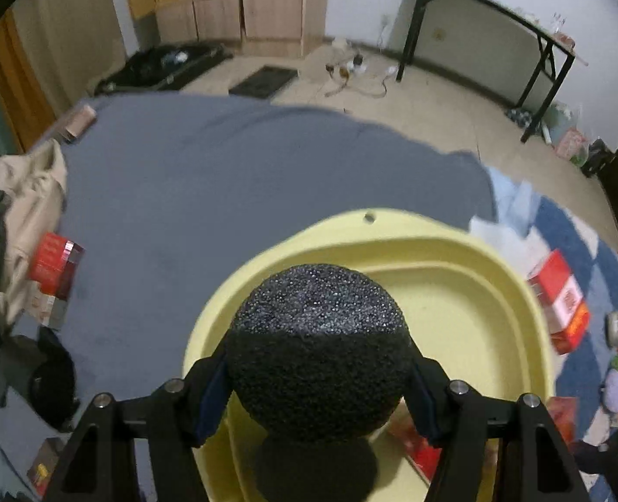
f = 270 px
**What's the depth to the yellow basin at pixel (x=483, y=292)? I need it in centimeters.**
16.2 cm.

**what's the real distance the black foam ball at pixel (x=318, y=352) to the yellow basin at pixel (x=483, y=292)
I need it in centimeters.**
14.7 cm.

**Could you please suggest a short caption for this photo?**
Gripper holding a dark ball

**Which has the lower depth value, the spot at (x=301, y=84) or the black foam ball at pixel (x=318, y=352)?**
The black foam ball at pixel (x=318, y=352).

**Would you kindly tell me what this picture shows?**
A black gripper holds a dark, rough-textured ball over a pale yellow basin on a grey surface, with small red boxes around it and a table in the background.

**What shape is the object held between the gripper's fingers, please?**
Round, like a ball

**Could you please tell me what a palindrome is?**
A palindrome is a word or phrase that reads the same forwards and backwards, such as "level".

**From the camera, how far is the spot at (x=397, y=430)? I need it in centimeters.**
13.2 cm.

